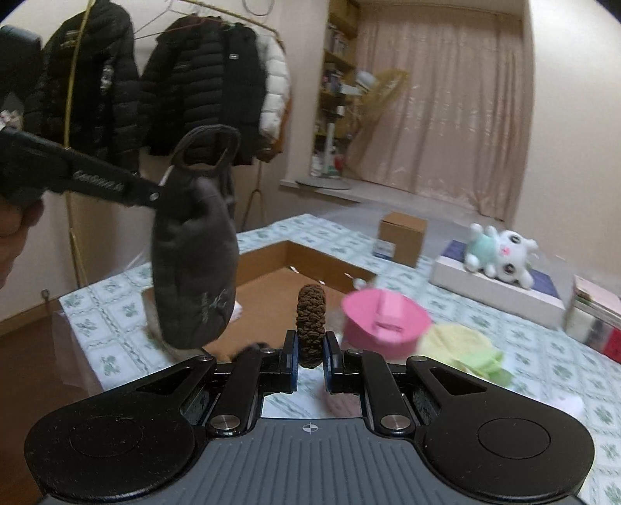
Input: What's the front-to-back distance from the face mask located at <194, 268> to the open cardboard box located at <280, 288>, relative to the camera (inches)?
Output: 13.2 in
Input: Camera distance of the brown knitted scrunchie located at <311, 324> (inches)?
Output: 5.1 in
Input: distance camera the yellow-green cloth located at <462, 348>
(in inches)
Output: 15.3 in
